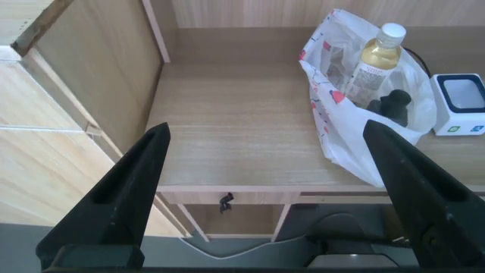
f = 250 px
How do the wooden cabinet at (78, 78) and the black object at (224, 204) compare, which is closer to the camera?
The wooden cabinet

